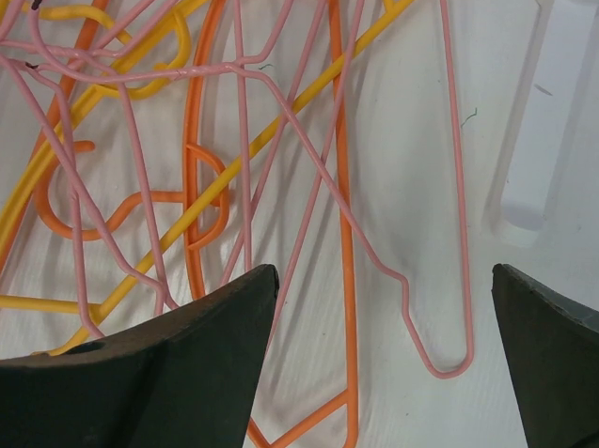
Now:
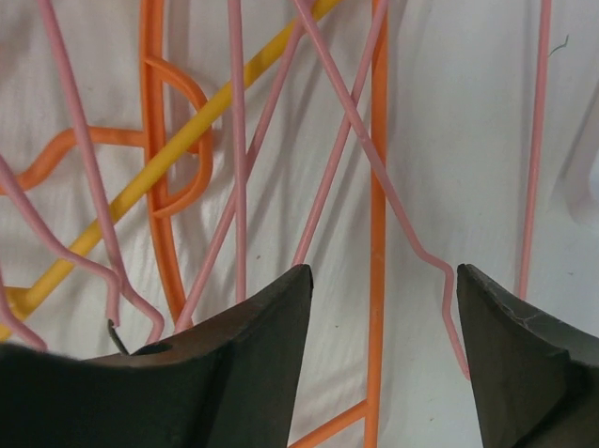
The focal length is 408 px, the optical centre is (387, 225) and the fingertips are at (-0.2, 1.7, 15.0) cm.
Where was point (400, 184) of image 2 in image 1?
[363, 220]
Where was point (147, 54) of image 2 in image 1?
[187, 142]
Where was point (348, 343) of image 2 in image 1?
[333, 348]
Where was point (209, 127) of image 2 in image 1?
[226, 186]
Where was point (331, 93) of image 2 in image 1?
[308, 158]
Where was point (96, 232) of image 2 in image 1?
[149, 260]
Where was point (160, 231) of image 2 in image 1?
[192, 259]
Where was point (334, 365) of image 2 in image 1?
[322, 369]
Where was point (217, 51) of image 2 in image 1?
[232, 136]
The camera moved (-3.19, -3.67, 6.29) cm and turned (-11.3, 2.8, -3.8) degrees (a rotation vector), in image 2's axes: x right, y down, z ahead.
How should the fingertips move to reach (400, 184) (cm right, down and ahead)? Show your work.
Match in image 1: (363, 220)
Lens distortion: small
Corrected for the turn = (363, 220) rotated by (11.3, -2.8, 3.8) degrees = (345, 136)
Parallax in x = 345 - 400 = -55 px
Pixels from centre = 345 - 387 = -42 px
Depth = (focal length * move right - pixels from centre * move ahead) / parallax = (408 * (-3.19) - (-42) * 6.29) / (-55) = (-1301.52 - (-264.18)) / (-55) = -1037.34 / (-55) = 18.9 cm
Right of the camera = (x - centre x) * depth / focal length = (400 - 387) * 18.9 / 408 = 0.6 cm
Down from the camera = (y - centre y) * depth / focal length = (184 - 225) * 18.9 / 408 = -1.9 cm
Offset = (right, down, depth) - fingertips = (0.6, -1.9, 18.9) - (-0.2, 1.7, 15.0) = (0.8, -3.6, 3.9) cm
Between the fingers? no
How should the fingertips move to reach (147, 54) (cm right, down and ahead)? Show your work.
Match in image 1: (187, 142)
Lens distortion: small
Corrected for the turn = (187, 142) rotated by (11.3, -2.8, 3.8) degrees = (156, 34)
Parallax in y = 34 - 54 = -20 px
Pixels from centre = 34 - 225 = -191 px
Depth = (focal length * move down - pixels from centre * move ahead) / parallax = (408 * (-3.67) - (-191) * 6.29) / (-20) = (-1497.36 - (-1201.39)) / (-20) = -295.97 / (-20) = 14.8 cm
Right of the camera = (x - centre x) * depth / focal length = (147 - 387) * 14.8 / 408 = -8.7 cm
Down from the camera = (y - centre y) * depth / focal length = (54 - 225) * 14.8 / 408 = -6.2 cm
Offset = (right, down, depth) - fingertips = (-8.7, -6.2, 14.8) - (-0.2, 1.7, 15.0) = (-8.5, -7.9, -0.2) cm
Between the fingers? no
